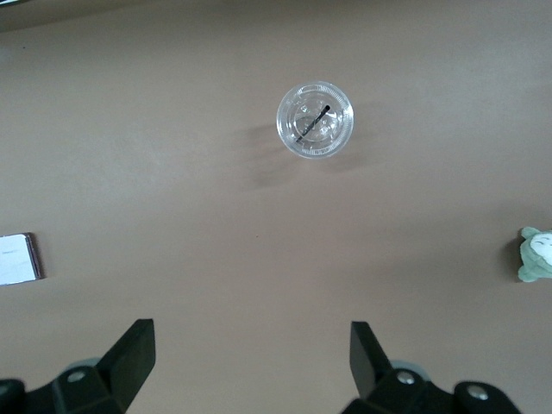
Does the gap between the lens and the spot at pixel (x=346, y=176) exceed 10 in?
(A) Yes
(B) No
A

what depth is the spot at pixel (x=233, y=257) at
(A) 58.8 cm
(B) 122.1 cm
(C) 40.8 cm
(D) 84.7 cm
A

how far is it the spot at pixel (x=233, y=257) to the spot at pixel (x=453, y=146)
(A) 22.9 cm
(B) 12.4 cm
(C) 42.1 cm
C

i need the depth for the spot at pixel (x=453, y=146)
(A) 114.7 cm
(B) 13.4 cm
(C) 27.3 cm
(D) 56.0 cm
D

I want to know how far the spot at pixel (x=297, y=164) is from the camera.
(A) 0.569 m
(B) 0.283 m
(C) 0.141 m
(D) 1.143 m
A

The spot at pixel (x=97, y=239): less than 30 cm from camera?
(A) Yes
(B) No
B

